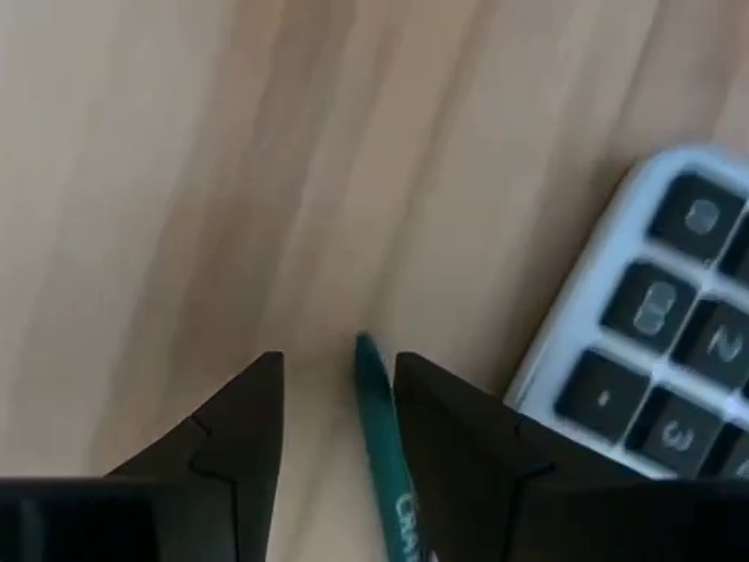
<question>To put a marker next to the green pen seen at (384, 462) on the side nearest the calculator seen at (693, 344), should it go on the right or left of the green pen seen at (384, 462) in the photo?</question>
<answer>right</answer>
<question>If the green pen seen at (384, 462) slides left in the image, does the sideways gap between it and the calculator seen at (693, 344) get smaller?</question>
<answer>no</answer>
